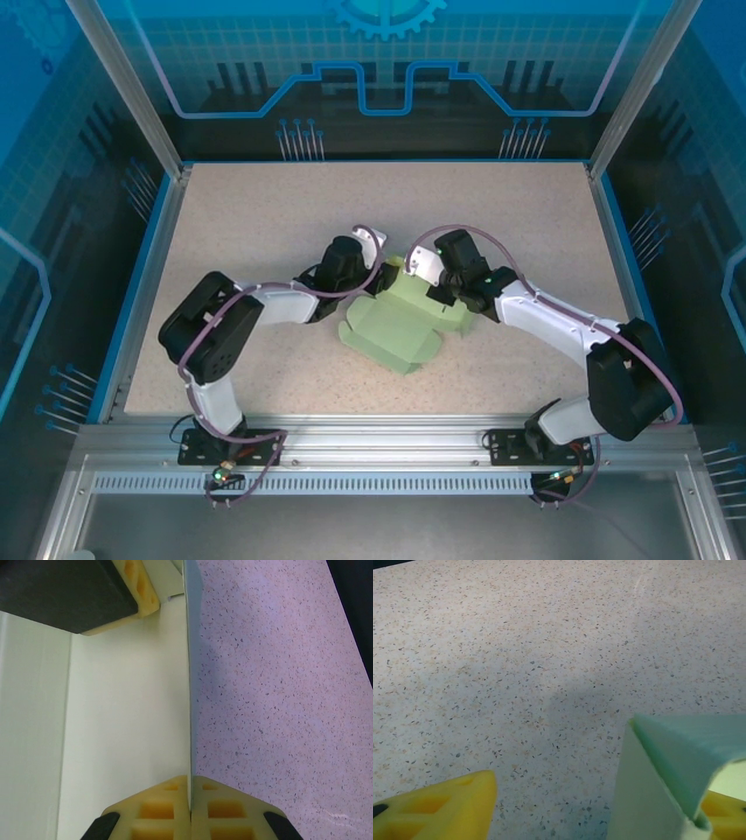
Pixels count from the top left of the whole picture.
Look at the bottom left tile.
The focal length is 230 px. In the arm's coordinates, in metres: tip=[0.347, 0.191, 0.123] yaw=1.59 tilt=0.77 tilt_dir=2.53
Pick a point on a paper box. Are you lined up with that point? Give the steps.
Paper box: at (122, 706)
Where the gripper would land if lowered straight down: (159, 774)
Error right in the image ≈ -0.016 m
Error up in the image ≈ 0.038 m
Image right, in the arm's axes = (cos(yaw), sin(yaw)) = (cos(1.59), sin(1.59)) = (-0.019, 1.000)
Image up, in the arm's axes = (-sin(yaw), cos(yaw)) = (-1.000, -0.019)
Move = error right × image right + error up × image up = -0.016 × (-0.019, 1.000) + 0.038 × (-1.000, -0.019) = (-0.038, -0.017) m
New position = tip + move = (0.347, 0.191) + (-0.038, -0.017) = (0.309, 0.174) m
Distance to move = √((-0.038)² + (-0.017)²) = 0.042 m
Lined up (within 0.02 m)? 0.042 ≥ 0.02, so no
